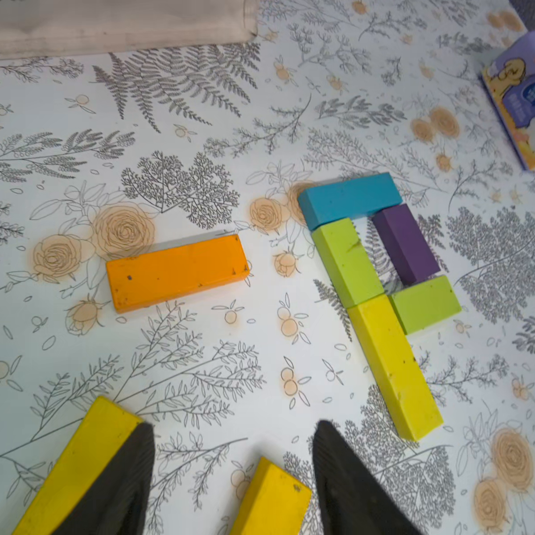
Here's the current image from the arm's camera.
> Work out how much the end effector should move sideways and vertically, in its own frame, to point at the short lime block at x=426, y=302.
To line the gripper up with the short lime block at x=426, y=302 in its own frame, it should move 0.151 m to the right and 0.040 m down.
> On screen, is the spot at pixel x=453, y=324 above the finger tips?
Yes.
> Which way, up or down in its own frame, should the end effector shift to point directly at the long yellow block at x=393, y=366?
To aim directly at the long yellow block at x=393, y=366, the end effector must shift, in its own frame, down.
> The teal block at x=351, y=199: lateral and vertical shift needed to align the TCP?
Along its own axes, the gripper should go toward the teal block at x=351, y=199 by 0.099 m to the right and 0.023 m up.
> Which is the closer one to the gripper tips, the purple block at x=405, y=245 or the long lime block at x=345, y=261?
Between the long lime block at x=345, y=261 and the purple block at x=405, y=245, the end-of-arm tool is nearest to the long lime block.
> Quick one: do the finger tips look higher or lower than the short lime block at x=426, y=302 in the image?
In the image, the finger tips appear lower than the short lime block at x=426, y=302.
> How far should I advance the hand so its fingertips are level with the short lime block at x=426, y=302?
Ignoring sideways offset, the short lime block at x=426, y=302 is ahead of the fingertips along the gripper's pointing direction by 0.132 m.
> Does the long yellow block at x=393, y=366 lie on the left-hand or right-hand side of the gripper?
Measured against the claw, the long yellow block at x=393, y=366 lies right.
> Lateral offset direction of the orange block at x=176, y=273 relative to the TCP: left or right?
To center on the orange block at x=176, y=273, the arm must translate left.
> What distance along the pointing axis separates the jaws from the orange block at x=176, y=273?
The along-axis distance from the fingertips to the orange block at x=176, y=273 works out to 0.104 m.
